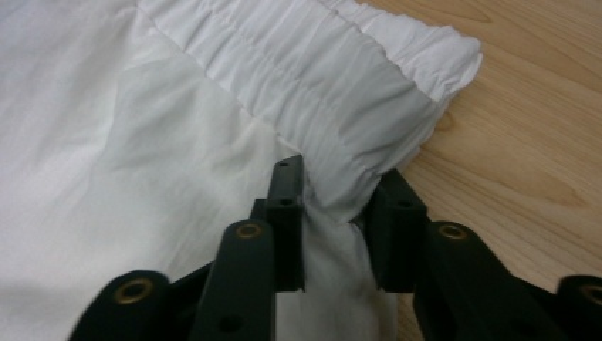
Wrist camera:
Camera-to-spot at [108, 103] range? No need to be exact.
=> 129 millimeters
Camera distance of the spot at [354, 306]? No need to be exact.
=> 79 millimeters
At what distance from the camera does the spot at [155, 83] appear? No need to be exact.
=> 124 millimeters
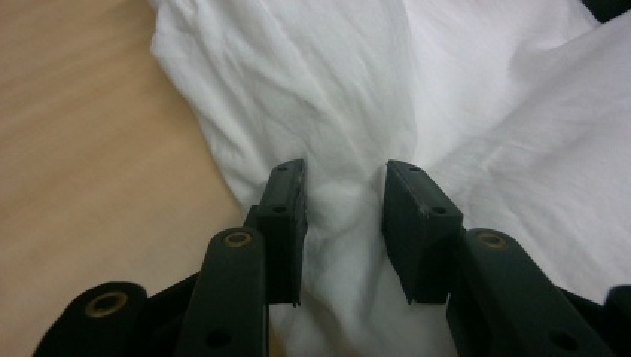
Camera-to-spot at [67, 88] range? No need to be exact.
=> 140 millimeters
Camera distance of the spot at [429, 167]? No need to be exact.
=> 118 millimeters
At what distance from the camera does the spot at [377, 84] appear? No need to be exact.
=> 111 millimeters
